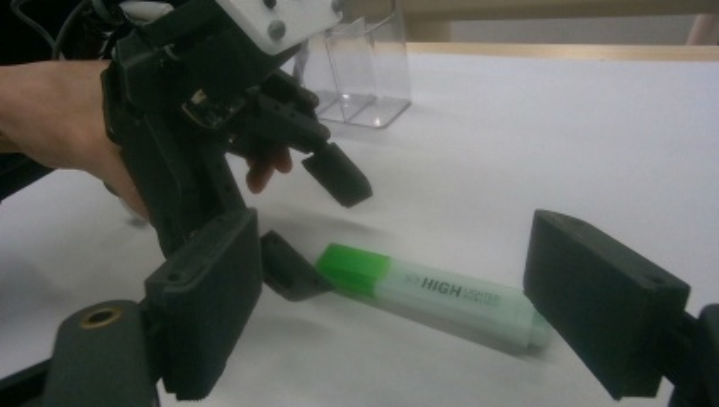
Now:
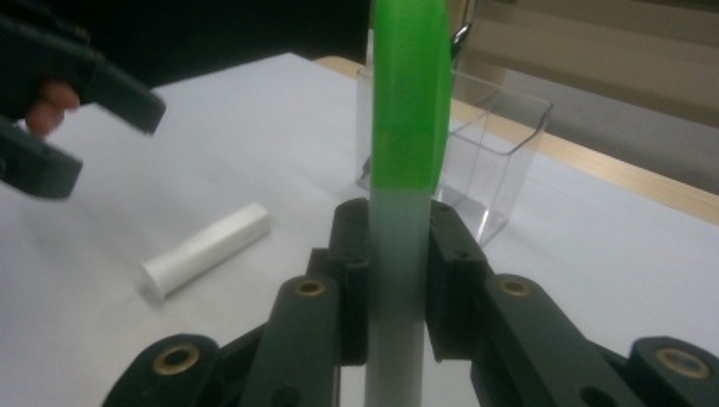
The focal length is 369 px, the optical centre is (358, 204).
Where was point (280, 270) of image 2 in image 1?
hidden
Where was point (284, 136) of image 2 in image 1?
hidden
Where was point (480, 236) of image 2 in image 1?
[381, 111]
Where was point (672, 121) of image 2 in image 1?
[610, 22]
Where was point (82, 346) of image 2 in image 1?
[91, 261]
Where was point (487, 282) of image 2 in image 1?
on the gripper
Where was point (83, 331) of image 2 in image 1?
[90, 253]
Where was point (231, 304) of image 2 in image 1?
hidden
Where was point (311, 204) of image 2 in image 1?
hidden
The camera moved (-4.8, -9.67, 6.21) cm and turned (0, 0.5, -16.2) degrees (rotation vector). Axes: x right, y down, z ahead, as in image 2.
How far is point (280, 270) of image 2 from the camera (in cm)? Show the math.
In image 1: hidden, so can't triangulate
Estimated depth: about 25.7 cm
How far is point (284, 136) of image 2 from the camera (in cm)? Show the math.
In image 1: hidden, so can't triangulate
Estimated depth: about 39.6 cm
